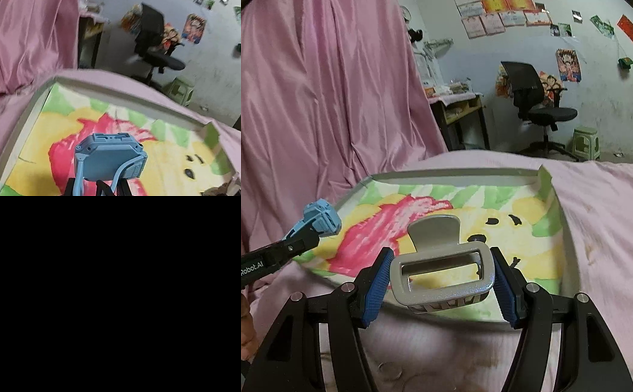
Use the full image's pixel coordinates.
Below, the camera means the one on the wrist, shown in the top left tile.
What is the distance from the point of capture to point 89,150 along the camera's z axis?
4.34 inches

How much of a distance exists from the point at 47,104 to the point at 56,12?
0.738 metres

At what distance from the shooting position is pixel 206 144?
358mm

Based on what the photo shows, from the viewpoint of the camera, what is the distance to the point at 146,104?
36.5 centimetres

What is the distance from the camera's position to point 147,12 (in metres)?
1.758

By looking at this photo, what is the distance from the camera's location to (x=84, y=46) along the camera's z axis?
221.7 centimetres

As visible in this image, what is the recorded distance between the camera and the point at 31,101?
219 millimetres

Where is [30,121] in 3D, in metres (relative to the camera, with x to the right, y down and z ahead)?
(-0.123, 0.028, 0.209)

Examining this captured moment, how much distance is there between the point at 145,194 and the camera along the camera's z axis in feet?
0.622

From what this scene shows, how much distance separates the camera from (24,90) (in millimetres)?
559

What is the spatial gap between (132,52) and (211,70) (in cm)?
122.6

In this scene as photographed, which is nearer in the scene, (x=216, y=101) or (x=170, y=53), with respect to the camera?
(x=170, y=53)

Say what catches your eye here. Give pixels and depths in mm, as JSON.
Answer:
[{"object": "shallow grey tray", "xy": [9, 149], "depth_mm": 143}, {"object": "light blue watch", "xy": [109, 160], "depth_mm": 113}]

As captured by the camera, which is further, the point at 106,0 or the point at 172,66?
the point at 106,0

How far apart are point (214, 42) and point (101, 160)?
104.41 inches

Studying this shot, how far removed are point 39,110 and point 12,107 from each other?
82 millimetres

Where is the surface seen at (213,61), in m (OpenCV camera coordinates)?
(1.406, -0.629, 2.277)

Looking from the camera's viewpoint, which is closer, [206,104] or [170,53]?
[170,53]
